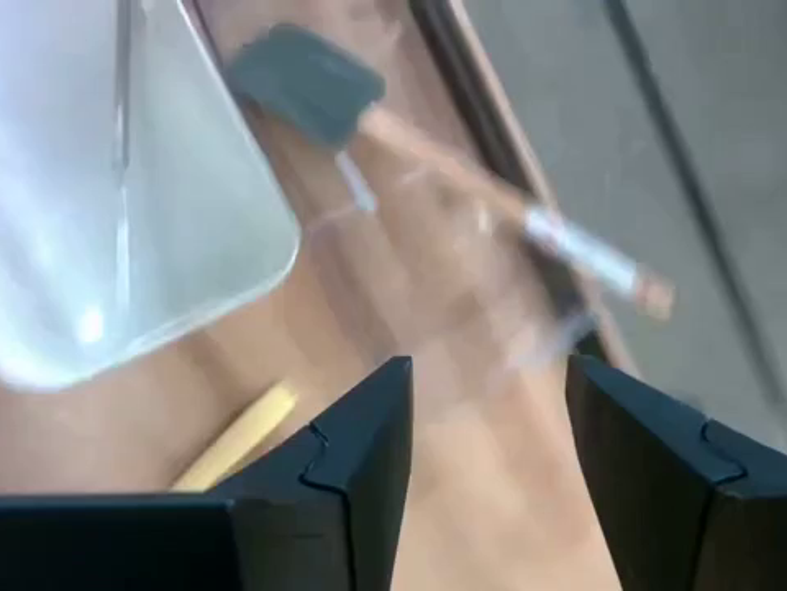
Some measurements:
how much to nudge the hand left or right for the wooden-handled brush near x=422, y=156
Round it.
3 cm left.
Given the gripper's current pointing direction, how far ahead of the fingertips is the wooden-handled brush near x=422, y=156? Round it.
23 cm.
